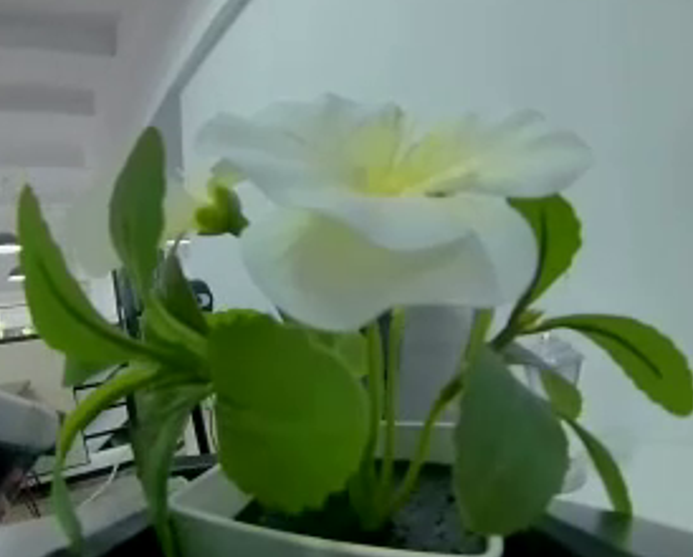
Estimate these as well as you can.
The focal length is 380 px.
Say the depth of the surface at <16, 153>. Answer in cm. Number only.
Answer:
348
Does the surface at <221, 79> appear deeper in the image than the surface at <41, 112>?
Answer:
no
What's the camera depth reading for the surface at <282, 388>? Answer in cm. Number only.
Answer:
7
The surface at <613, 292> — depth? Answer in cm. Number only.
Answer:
47
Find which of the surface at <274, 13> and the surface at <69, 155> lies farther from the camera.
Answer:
surface at <69, 155>
